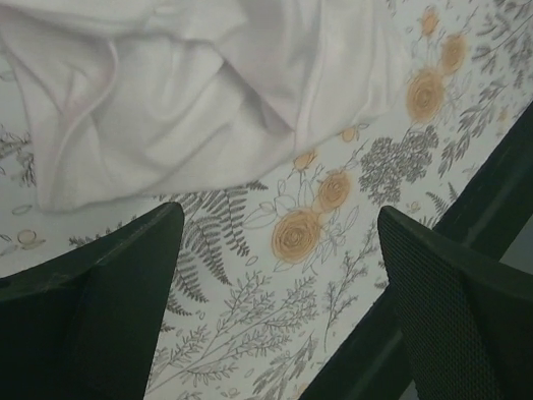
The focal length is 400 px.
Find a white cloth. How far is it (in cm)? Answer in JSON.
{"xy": [188, 51], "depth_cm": 20.9}
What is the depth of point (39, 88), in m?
0.179
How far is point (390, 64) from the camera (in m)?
0.281
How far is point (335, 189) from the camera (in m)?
0.284
